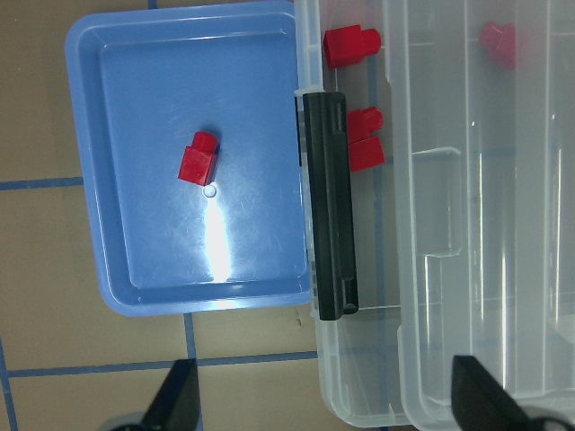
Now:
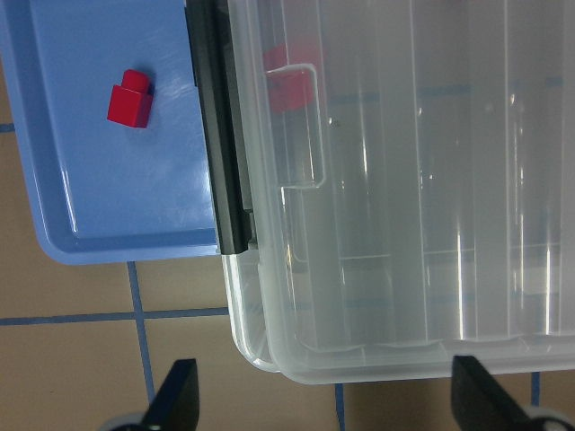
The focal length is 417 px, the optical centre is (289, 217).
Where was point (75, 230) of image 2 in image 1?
[133, 280]
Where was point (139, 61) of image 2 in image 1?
[206, 122]
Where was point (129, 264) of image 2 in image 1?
[186, 315]
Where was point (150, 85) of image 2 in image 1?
[217, 146]
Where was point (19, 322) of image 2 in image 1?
[69, 371]
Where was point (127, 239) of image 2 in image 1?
[186, 290]
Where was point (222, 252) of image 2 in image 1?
[323, 320]
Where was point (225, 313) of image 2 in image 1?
[278, 359]
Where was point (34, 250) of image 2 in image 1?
[90, 300]
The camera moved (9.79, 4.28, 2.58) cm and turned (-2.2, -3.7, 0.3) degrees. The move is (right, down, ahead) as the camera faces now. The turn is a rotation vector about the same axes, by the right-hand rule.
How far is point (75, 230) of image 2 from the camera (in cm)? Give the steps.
Match in image 1: (133, 280)
Lens distortion: small
Without the rotation = (133, 280) rotated by (2.2, 3.7, -0.3) degrees = (164, 263)
Disparity in x = 164 - 75 = 89 px
Pixels from centre = 164 - 289 = -125 px
Depth = (focal length * move right - pixels from centre * move ahead) / disparity = (417 * 9.79 - (-125) * 2.58) / 89 = (4082.43 - (-322.5)) / 89 = 4404.93 / 89 = 49.5 cm
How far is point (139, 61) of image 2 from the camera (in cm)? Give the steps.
Match in image 1: (206, 122)
Lens distortion: small
Without the rotation = (206, 122) rotated by (2.2, 3.7, -0.3) degrees = (232, 106)
Disparity in x = 232 - 139 = 93 px
Pixels from centre = 232 - 289 = -57 px
Depth = (focal length * move right - pixels from centre * move ahead) / disparity = (417 * 9.79 - (-57) * 2.58) / 93 = (4082.43 - (-147.06)) / 93 = 4229.49 / 93 = 45.5 cm
